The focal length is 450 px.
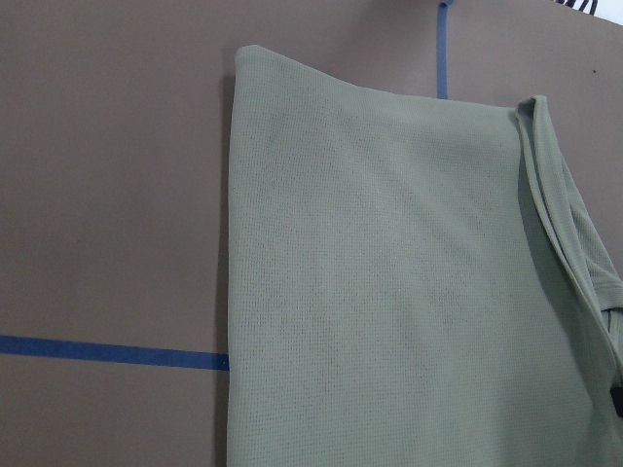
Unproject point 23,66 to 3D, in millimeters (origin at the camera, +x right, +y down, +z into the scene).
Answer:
(-192, -113, 301)

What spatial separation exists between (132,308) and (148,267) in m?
0.028

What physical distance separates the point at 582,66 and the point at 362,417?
1.407 feet

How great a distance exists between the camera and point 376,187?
13.97 inches

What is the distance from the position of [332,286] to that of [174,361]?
0.115 metres

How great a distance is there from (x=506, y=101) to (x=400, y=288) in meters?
0.223

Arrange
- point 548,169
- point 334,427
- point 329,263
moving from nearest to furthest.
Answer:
point 334,427, point 329,263, point 548,169

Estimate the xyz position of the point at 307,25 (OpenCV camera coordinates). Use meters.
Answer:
(-0.004, -0.177, 0.380)

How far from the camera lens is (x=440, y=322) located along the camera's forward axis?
1.103 ft

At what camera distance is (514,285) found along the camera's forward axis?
14.41 inches

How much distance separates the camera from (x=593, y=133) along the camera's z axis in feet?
1.480

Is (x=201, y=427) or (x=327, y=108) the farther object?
(x=327, y=108)

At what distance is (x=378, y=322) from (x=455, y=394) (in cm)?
7.6

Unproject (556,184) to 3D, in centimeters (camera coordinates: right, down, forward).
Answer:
(22.2, -4.7, 41.2)

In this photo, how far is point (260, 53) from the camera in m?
0.350

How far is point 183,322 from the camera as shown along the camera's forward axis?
0.932 feet

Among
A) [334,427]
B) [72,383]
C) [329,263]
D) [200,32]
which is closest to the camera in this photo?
[72,383]

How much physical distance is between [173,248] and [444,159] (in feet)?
0.764

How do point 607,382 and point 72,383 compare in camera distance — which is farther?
point 607,382

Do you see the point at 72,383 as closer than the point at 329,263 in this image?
Yes

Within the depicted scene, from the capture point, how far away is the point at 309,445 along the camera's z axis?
0.284 metres

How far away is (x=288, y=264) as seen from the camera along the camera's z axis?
315mm

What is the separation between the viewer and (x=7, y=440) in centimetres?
24.2
